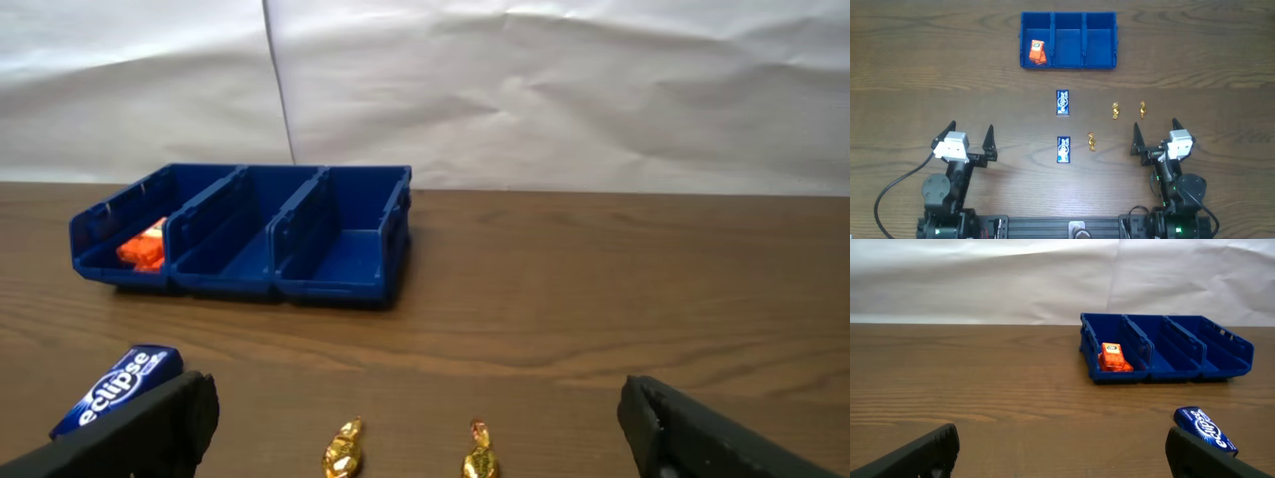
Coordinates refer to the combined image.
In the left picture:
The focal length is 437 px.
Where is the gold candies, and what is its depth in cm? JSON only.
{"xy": [347, 453], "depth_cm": 26.4}
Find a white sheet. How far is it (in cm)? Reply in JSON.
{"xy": [558, 93], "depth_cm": 51.7}
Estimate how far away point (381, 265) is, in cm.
36.6
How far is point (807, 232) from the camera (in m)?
0.483
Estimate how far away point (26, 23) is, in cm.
57.2
